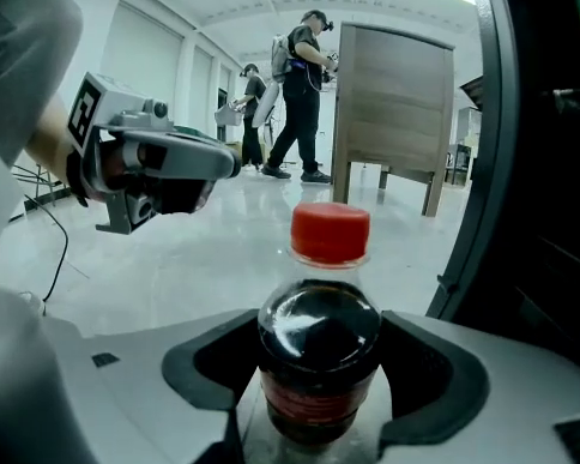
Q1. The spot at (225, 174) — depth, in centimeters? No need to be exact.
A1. In camera coordinates, the spot at (225, 174) has a depth of 15 cm.

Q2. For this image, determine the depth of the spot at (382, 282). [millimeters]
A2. Seen from the camera, the spot at (382, 282) lies at a depth of 287 mm.

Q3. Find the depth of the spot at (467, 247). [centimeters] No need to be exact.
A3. The spot at (467, 247) appears at a camera distance of 9 cm.

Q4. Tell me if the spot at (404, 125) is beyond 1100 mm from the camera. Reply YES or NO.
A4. NO

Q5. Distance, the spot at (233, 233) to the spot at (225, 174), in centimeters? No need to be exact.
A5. The spot at (225, 174) lies at a distance from the spot at (233, 233) of about 37 cm.

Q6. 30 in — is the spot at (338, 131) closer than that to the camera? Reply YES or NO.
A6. YES

